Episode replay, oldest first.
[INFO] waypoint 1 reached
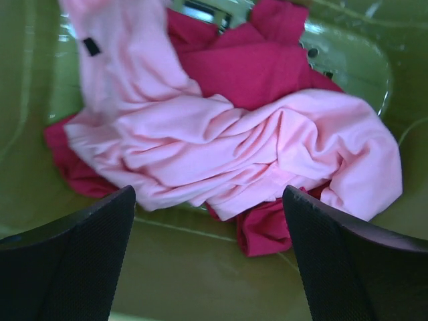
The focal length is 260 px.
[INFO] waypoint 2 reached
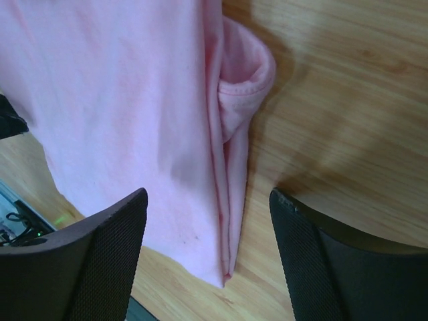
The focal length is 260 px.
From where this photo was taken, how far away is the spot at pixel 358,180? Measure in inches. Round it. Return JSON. {"result_in": 5}
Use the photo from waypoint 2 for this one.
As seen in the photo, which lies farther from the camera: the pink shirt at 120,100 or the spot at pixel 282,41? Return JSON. {"result": "pink shirt at 120,100"}
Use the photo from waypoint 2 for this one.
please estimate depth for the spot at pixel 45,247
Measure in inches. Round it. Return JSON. {"result_in": 3}
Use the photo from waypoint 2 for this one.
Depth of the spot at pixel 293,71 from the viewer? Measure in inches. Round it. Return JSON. {"result_in": 4}
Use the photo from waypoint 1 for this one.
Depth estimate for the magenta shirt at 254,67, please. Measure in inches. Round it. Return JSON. {"result_in": 8}
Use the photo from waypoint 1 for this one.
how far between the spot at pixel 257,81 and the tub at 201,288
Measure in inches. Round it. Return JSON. {"result_in": 7}
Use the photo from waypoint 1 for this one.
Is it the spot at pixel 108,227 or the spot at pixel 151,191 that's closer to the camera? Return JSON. {"result": "spot at pixel 108,227"}
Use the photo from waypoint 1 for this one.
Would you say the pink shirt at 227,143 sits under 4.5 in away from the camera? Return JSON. {"result": false}
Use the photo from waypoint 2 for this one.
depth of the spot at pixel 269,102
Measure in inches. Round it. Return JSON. {"result_in": 5}
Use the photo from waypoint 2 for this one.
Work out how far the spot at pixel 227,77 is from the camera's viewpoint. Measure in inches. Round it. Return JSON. {"result_in": 5}
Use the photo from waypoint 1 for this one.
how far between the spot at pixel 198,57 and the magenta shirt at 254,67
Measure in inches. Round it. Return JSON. {"result_in": 2}
